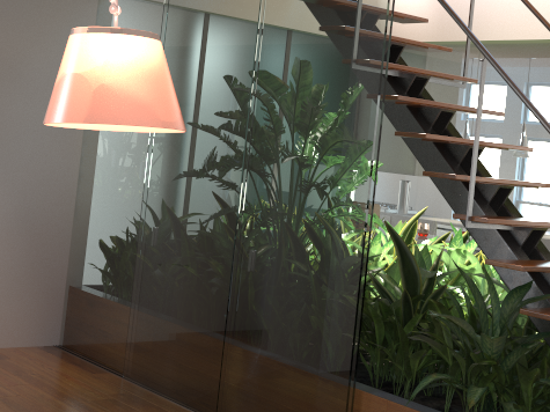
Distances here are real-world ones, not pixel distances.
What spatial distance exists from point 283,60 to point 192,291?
4.37ft

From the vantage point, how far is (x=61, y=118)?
7.98 ft

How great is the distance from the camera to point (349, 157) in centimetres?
454

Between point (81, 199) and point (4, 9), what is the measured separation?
1.27m

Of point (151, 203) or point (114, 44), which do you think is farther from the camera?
point (151, 203)

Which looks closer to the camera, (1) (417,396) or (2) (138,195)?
(1) (417,396)

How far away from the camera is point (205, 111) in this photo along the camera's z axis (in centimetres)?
543

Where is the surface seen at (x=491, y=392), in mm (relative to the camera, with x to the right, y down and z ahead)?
(865, 742, 4159)

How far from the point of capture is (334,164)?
15.1 feet

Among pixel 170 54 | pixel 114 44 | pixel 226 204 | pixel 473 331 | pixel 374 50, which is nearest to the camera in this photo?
pixel 114 44

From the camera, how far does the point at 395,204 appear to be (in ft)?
25.5

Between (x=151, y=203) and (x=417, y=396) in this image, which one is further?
(x=151, y=203)

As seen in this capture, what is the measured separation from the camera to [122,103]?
2.42 meters

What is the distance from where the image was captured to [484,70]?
426cm

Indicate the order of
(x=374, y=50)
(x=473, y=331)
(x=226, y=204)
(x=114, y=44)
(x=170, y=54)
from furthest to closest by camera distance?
1. (x=170, y=54)
2. (x=226, y=204)
3. (x=374, y=50)
4. (x=473, y=331)
5. (x=114, y=44)

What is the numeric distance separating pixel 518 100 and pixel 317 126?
8.67 feet

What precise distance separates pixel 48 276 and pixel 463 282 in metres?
2.57

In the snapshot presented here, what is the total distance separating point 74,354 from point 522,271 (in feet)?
10.7

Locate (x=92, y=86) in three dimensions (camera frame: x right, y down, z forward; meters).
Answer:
(-0.43, -0.28, 2.43)

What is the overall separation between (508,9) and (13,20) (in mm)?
3222

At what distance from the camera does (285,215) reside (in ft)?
16.0

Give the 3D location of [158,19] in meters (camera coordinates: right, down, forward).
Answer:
(-0.68, -1.09, 5.92)

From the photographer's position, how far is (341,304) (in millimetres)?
4541
